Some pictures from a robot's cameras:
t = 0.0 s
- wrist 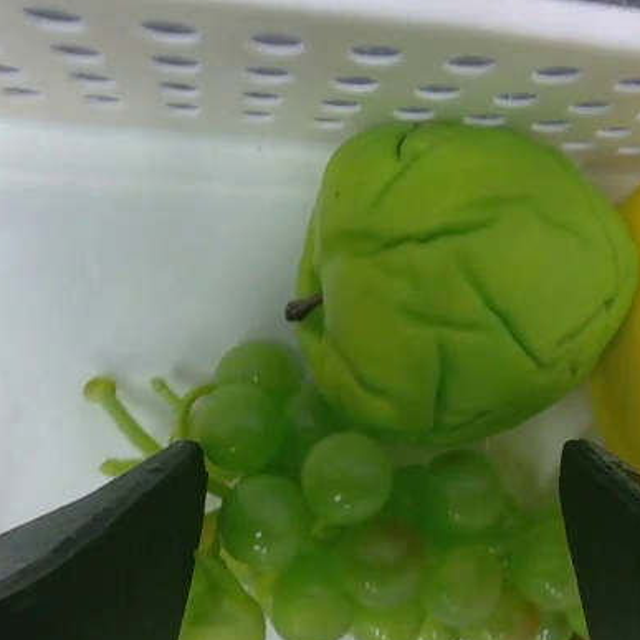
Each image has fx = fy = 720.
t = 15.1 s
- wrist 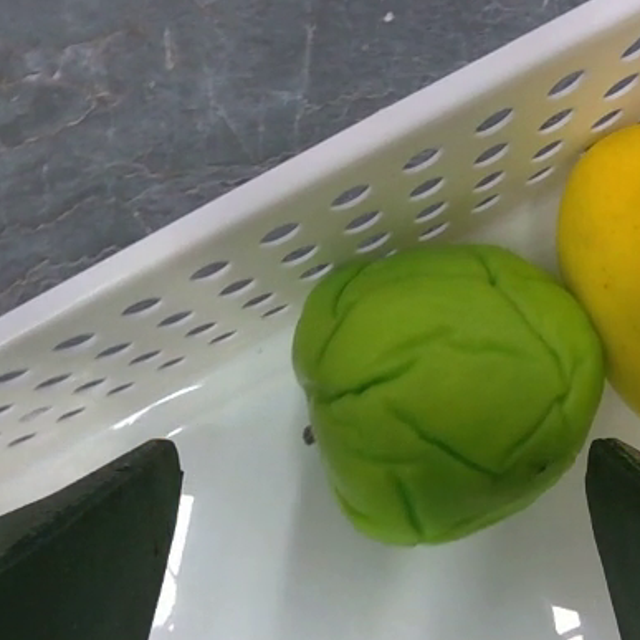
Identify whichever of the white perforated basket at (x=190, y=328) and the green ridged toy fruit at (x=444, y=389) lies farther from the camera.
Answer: Between the white perforated basket at (x=190, y=328) and the green ridged toy fruit at (x=444, y=389), the greater distance from the camera belongs to the white perforated basket.
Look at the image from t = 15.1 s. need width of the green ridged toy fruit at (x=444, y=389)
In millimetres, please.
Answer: The green ridged toy fruit at (x=444, y=389) measures 62 mm across.
